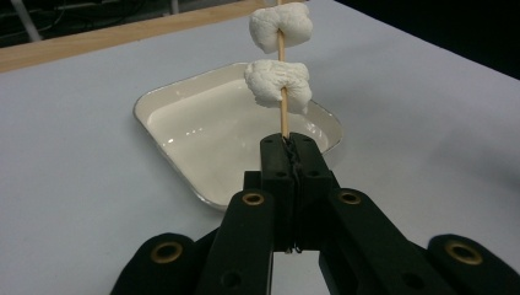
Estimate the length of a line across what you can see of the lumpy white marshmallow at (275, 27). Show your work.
Actual size ≈ 2.4 cm
Edge pixels: (252, 34), (309, 19)
Apparent size = sqrt((309 - 252)^2 + (34 - 19)^2) = 59 px
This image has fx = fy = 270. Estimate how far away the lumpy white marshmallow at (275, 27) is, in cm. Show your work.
Depth = focal length * actual size / apparent size = 270 * 2.4 / 59 = 11.0 cm
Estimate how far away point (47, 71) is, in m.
0.285
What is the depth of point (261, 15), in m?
0.105
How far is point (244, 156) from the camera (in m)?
0.234
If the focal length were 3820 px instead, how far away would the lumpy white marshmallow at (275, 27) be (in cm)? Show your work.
Depth = focal length * actual size / apparent size = 3820 * 2.4 / 59 = 155.4 cm
